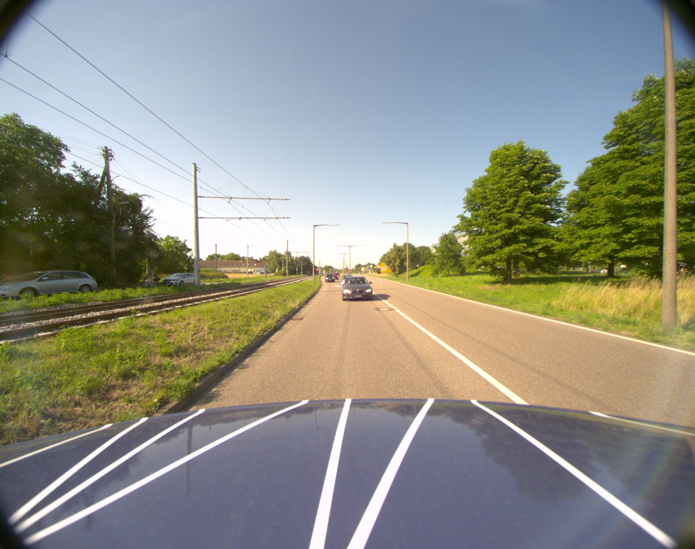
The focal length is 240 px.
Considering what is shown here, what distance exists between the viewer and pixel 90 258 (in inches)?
761

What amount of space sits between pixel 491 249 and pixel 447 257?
36.0 m

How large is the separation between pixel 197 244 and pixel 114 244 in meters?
7.17

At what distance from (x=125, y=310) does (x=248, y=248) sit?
49.8m

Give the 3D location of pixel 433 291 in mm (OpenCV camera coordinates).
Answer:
(7047, 1193, 20311)

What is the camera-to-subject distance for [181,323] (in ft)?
19.2

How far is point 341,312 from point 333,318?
140 cm

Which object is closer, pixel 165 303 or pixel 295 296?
pixel 165 303

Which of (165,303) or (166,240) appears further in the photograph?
(166,240)

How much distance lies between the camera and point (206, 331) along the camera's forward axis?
554 centimetres

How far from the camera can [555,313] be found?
8913 millimetres

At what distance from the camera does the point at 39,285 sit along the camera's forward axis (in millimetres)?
13414

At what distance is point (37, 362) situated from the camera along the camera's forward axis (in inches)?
125

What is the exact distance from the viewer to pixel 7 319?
25.9 ft

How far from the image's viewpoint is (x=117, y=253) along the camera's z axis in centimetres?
2103

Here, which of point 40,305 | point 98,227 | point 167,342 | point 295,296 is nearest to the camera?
point 167,342

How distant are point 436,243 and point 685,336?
5132 centimetres

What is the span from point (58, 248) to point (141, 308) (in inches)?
549

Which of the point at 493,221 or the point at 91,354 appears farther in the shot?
the point at 493,221

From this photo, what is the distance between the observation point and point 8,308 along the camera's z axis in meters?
8.17

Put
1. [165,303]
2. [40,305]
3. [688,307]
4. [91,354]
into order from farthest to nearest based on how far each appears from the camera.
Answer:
[165,303]
[40,305]
[688,307]
[91,354]

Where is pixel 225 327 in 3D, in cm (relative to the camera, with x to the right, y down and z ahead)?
(-316, 129, 625)

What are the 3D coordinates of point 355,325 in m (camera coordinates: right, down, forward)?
(0.24, 1.59, 8.07)
